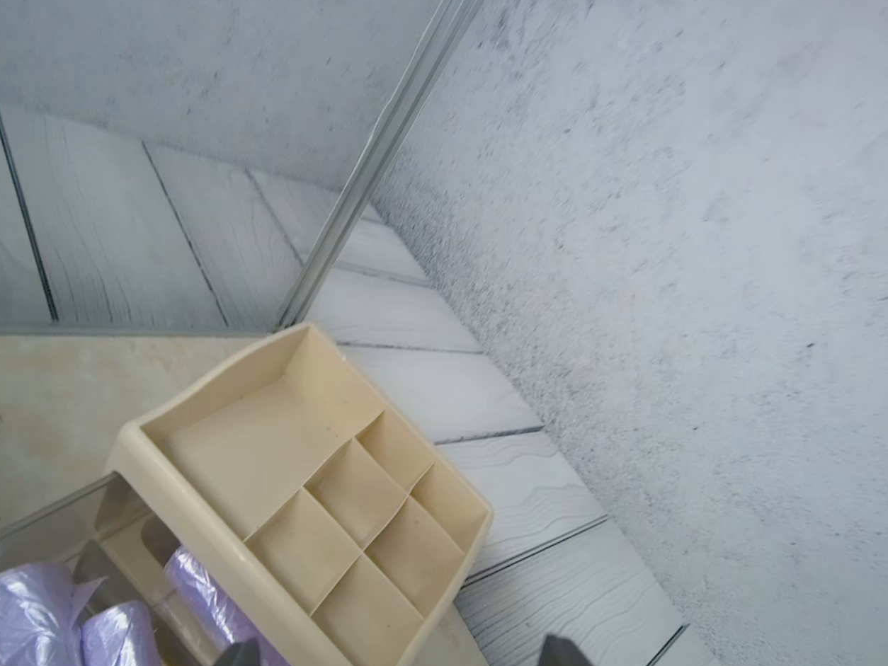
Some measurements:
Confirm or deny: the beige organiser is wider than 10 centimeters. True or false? true
